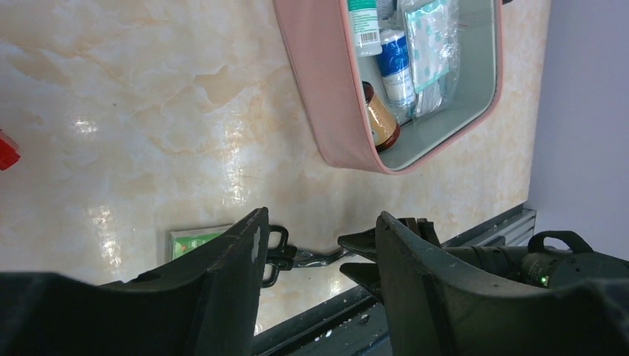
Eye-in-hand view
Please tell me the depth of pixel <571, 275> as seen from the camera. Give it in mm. ~213 millimeters
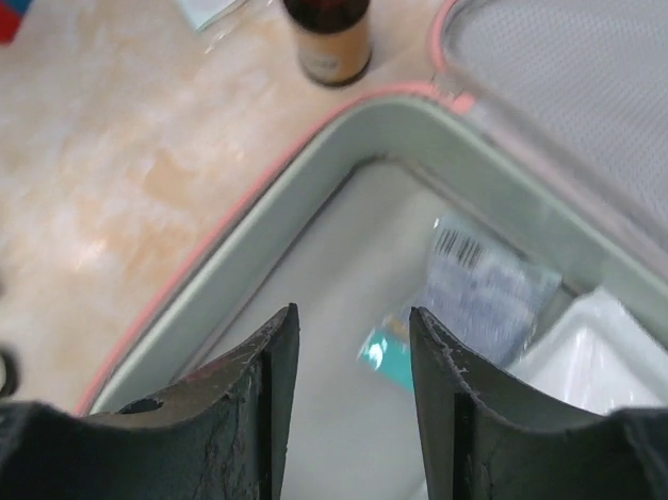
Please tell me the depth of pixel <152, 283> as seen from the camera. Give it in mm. ~277 millimeters
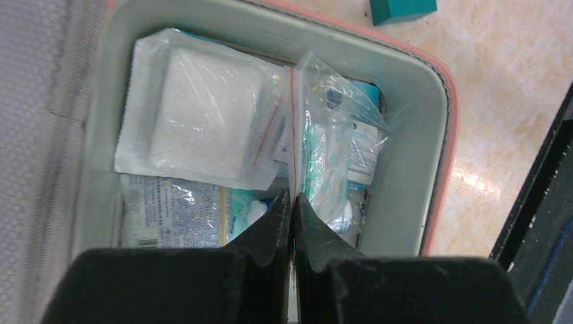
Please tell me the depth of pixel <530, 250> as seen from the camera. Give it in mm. ~371 millimeters
